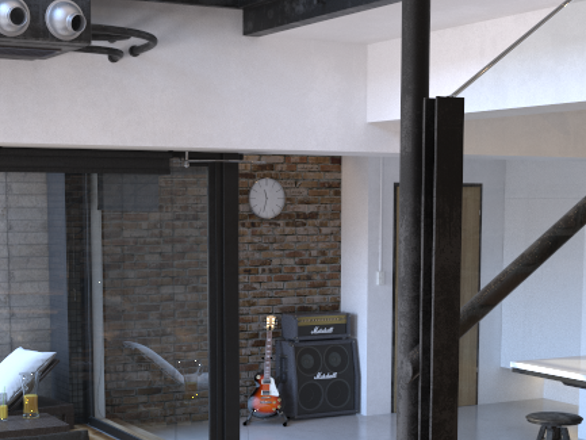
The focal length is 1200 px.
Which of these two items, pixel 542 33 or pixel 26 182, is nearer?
pixel 542 33

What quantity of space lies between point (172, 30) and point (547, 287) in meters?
5.63

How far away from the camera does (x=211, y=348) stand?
23.9 feet

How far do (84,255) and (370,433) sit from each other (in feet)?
12.5

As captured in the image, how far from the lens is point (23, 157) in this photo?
6621 mm

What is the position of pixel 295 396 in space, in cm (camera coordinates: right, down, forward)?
(2, 157, 1062)

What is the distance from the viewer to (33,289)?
7.07 meters

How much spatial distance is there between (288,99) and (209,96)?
1.63 feet

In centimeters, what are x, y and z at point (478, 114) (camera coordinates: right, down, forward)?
(16, -9, 103)

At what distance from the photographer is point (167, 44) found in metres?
6.52

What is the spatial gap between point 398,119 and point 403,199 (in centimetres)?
588

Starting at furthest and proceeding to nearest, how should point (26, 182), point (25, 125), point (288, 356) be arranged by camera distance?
point (288, 356) → point (26, 182) → point (25, 125)

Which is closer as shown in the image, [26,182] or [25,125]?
[25,125]

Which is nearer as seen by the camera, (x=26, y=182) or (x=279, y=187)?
(x=26, y=182)

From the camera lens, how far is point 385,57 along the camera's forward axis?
22.9 feet

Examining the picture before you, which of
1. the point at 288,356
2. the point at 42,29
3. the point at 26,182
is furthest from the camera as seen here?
the point at 288,356

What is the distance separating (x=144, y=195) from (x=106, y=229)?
30 centimetres

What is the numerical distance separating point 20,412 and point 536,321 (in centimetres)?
636

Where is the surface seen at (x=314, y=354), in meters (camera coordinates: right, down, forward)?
(0.20, 1.21, 10.78)

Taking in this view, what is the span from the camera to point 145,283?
7209 millimetres

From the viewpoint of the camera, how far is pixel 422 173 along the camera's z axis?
3.35 feet

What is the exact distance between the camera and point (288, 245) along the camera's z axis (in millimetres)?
11005

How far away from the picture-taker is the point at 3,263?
7034 mm
